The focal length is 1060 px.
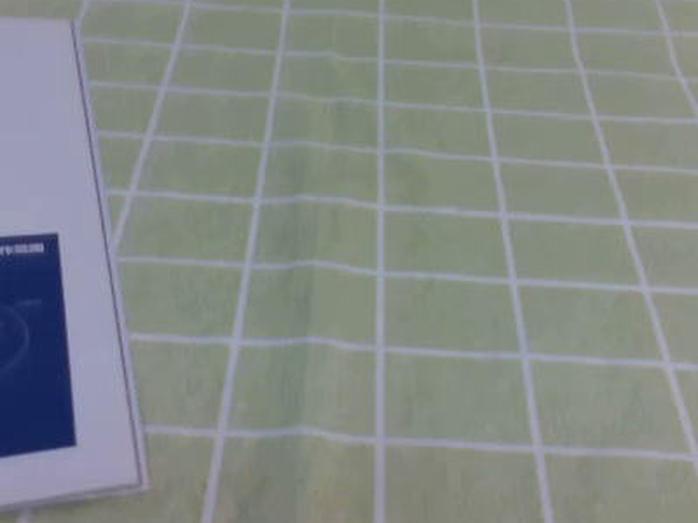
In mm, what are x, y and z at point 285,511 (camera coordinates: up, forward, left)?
(-70, 295, 18)

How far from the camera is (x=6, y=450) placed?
11.93 inches

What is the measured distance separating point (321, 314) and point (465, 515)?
0.091 m

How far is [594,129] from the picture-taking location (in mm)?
461

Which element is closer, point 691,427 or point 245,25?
point 691,427

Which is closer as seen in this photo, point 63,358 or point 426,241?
point 63,358

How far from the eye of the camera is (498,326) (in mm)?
360

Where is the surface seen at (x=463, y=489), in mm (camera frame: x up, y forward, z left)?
(-66, 306, -33)

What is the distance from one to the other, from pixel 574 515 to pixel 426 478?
0.044 meters

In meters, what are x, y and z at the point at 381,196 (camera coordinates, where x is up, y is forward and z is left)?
(0.026, 0.413, -0.013)

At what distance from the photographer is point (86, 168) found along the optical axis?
0.411 meters

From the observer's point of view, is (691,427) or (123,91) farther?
(123,91)

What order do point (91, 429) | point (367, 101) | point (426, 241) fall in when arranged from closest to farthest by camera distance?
point (91, 429) → point (426, 241) → point (367, 101)

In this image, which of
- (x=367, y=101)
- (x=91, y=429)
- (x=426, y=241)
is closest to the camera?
(x=91, y=429)

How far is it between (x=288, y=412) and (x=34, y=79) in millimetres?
213

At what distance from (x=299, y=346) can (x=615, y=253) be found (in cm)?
13.0

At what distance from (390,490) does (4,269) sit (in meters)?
0.153

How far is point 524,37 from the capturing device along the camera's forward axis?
0.521 meters

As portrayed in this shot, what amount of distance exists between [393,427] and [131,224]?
0.432ft

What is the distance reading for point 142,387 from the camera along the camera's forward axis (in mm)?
328

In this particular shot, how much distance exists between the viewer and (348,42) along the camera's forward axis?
0.504 metres

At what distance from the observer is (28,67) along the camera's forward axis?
46.2 cm

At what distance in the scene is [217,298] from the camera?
0.361 m
